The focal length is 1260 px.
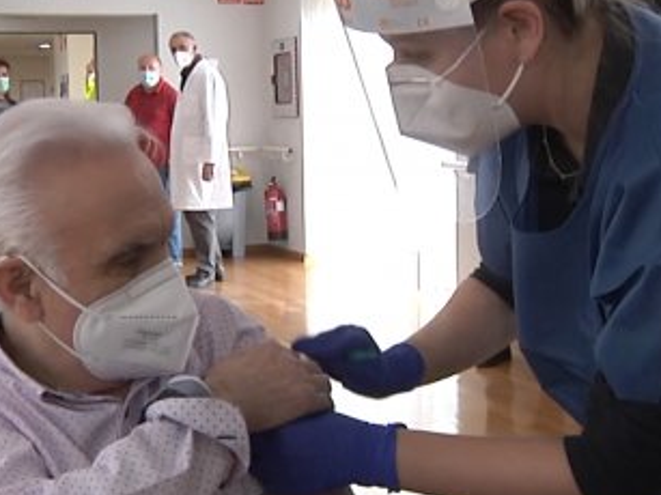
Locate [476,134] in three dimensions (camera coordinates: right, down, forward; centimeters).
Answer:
(13, -10, 114)

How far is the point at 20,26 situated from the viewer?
33.7 feet

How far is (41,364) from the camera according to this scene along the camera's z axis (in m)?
1.32

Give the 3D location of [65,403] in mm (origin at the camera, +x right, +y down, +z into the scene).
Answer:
(-267, 158, 1276)

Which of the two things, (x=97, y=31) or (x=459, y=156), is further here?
(x=97, y=31)

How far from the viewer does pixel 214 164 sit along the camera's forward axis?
7.89 meters

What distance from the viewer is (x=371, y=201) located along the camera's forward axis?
8.95 meters

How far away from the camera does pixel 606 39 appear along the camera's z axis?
3.40ft

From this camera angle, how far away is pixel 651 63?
3.30 feet

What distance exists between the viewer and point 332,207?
374 inches

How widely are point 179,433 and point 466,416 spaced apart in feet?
11.2

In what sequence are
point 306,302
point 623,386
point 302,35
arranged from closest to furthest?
1. point 623,386
2. point 306,302
3. point 302,35

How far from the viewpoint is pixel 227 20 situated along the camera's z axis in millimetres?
9865

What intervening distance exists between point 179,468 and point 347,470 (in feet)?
0.48

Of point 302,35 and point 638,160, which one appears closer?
point 638,160

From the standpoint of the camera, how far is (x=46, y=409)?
126 centimetres

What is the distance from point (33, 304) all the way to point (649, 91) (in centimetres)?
64

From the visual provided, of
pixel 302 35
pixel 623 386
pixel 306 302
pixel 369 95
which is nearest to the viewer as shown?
pixel 623 386

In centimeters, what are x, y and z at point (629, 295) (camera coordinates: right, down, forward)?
(22, 4, 94)

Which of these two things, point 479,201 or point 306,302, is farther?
point 306,302

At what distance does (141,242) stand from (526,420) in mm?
3260

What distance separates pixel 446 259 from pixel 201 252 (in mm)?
2560

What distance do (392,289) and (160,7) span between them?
3.40 metres
